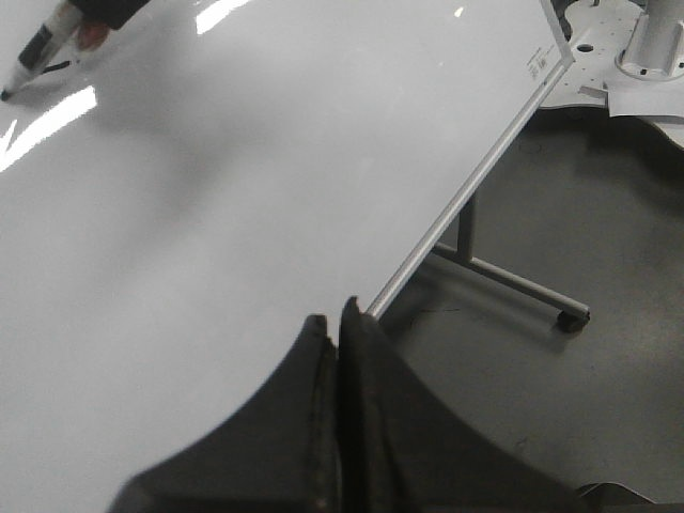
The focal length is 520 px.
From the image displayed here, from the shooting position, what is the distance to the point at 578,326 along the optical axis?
1.350 metres

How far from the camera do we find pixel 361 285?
1.651 feet

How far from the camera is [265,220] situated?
44.4cm

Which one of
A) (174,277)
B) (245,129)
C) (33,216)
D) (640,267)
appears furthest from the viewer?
(640,267)

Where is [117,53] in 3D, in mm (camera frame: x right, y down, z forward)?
(-162, -128, 378)

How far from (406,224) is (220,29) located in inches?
10.08

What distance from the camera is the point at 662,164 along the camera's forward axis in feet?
5.491

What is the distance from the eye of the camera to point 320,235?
47.7cm

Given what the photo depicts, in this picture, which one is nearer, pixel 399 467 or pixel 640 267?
pixel 399 467

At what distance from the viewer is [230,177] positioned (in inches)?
16.80

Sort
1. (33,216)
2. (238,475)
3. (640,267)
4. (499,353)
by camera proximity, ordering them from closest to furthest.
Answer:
1. (238,475)
2. (33,216)
3. (499,353)
4. (640,267)

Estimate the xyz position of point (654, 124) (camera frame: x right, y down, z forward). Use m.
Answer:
(0.957, -0.333, 1.623)

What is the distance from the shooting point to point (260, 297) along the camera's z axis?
1.433 ft

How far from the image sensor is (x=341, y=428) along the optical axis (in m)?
0.109

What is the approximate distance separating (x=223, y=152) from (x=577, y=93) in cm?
161.0

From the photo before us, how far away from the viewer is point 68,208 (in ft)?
1.167

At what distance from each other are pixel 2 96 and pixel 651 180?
1.752m

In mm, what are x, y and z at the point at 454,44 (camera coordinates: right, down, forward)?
(129, -218, 608)

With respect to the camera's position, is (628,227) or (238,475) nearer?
(238,475)

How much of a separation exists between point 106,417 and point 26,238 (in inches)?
5.15

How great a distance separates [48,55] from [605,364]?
1336 millimetres

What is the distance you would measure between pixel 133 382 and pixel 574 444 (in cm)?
110.2
